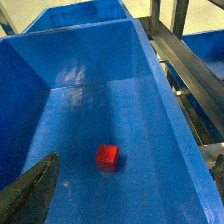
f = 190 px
how much further does the gripper need to advance to be level with the magnetic block near (107, 157)
Use m.
Answer: That'd be 0.169 m.
What lateral offset do the fingertips have to make up to be aligned with the magnetic block near (107, 157)? Use m.
Answer: 0.035 m left, roughly.
